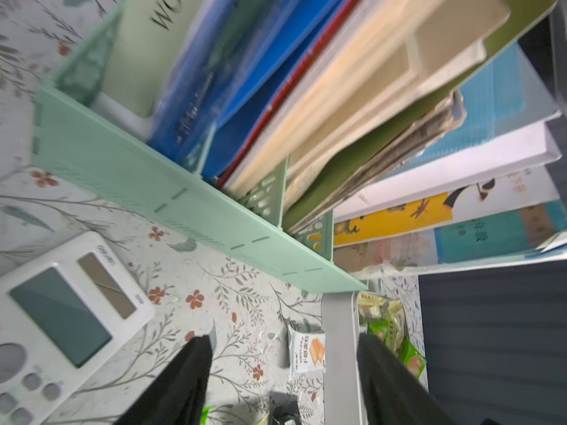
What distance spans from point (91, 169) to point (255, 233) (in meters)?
0.126

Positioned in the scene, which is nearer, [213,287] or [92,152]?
[92,152]

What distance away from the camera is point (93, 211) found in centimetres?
18.5

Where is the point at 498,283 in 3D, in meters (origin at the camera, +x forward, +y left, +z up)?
(0.659, -0.587, -0.183)

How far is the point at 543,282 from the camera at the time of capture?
60.3 cm

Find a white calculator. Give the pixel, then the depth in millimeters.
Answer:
[33,330], 139 millimeters

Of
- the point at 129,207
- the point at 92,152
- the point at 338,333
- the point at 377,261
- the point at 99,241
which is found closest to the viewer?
the point at 92,152

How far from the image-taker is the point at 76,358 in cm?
14.9

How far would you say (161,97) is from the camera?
147 millimetres

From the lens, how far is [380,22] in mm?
117

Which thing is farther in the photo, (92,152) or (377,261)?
(377,261)

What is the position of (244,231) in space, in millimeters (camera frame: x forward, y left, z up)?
(212, 35, -16)

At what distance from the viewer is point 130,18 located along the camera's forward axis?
15.4 centimetres

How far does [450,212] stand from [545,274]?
2.051ft

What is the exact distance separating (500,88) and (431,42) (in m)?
0.055

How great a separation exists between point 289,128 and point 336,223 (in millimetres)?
195

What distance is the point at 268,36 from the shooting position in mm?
110

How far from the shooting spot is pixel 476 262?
8.41 inches
